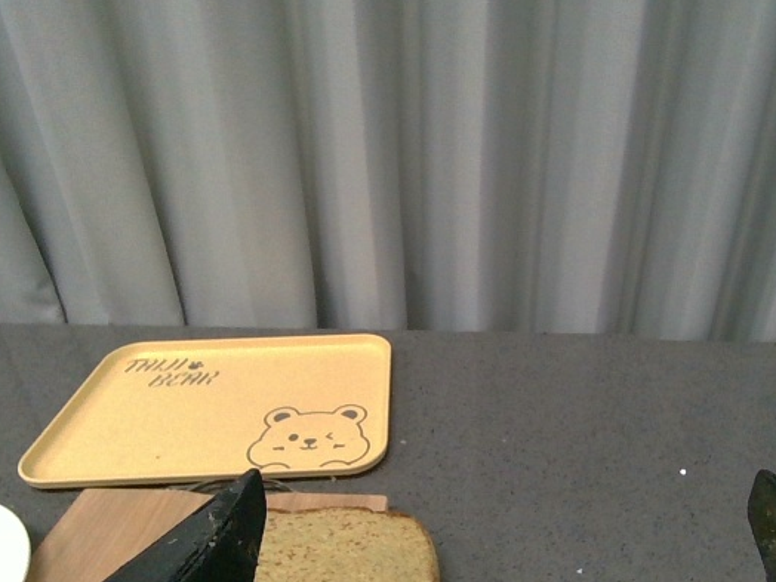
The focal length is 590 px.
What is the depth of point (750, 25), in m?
0.538
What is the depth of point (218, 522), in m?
0.083
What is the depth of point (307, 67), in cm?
60.2
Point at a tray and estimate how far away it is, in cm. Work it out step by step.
Pixel: (292, 406)
Endpoints: (57, 417), (389, 402)
Apparent size = √((389 - 57)² + (417 - 402)²) = 332 px
Physical size ≈ 31.2 cm
Distance from the camera = focal length · physical size / apparent size = 590 · 31.2 / 332 = 55.4 cm
